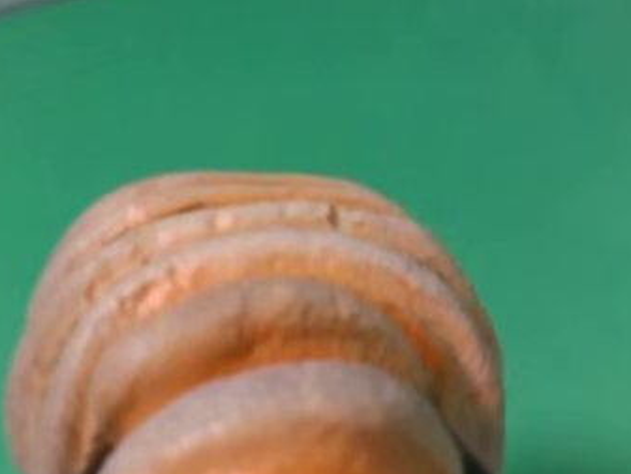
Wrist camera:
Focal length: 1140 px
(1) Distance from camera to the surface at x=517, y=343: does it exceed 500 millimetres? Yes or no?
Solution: No
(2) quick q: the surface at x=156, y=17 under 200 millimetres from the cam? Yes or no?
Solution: No
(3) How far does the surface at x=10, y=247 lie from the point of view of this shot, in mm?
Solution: Roughly 325 millimetres
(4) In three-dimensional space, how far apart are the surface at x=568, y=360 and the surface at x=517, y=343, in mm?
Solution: Roughly 12 millimetres
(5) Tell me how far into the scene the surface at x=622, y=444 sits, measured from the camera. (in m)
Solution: Roughly 0.237 metres
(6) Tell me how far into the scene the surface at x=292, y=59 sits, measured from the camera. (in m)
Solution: Roughly 0.350 metres
